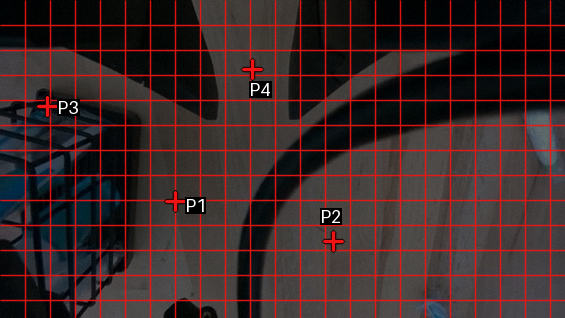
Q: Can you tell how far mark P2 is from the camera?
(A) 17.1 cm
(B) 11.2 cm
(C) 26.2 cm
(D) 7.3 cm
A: C
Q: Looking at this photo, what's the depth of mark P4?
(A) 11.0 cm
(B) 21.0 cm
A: B
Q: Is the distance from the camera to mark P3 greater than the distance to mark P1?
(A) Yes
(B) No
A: B
